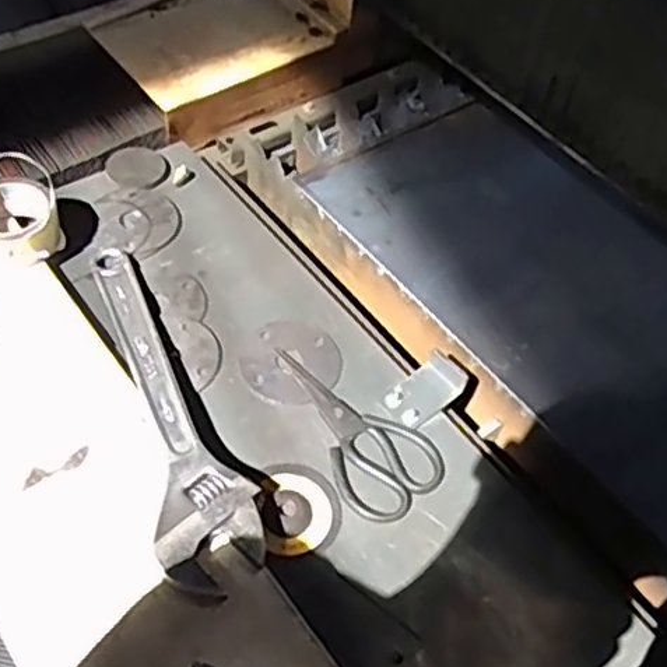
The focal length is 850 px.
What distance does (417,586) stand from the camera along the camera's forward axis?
2.547 ft

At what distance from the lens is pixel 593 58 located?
895 millimetres

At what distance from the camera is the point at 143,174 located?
1056 mm

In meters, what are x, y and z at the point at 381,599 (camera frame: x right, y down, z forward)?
(0.043, 0.239, 0.769)

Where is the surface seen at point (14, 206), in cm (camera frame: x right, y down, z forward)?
(-36.0, -14.4, 94.5)

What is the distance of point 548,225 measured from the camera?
98.6cm

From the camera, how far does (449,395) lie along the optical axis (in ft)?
2.956

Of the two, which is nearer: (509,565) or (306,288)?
(509,565)

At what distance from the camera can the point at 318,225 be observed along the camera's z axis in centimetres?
108.3

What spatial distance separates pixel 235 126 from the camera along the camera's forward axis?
3.819 ft

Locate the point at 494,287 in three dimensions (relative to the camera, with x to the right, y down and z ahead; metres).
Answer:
(0.181, -0.052, 0.961)

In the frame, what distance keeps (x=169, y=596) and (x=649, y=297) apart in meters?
0.624

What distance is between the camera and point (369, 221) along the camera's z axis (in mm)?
1011

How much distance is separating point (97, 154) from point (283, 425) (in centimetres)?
46.0

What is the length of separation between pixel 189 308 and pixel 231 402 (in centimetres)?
13.1

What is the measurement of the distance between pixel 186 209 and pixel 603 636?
2.133ft

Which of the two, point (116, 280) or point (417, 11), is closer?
point (116, 280)

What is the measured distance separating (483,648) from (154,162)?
27.20 inches

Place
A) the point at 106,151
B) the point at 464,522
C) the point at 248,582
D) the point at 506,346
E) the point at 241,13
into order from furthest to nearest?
the point at 241,13 → the point at 106,151 → the point at 506,346 → the point at 464,522 → the point at 248,582

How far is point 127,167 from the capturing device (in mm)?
1064

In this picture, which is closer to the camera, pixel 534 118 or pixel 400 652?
pixel 400 652

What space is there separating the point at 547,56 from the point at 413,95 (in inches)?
12.40

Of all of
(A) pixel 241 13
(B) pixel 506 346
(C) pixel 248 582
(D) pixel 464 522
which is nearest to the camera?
(C) pixel 248 582
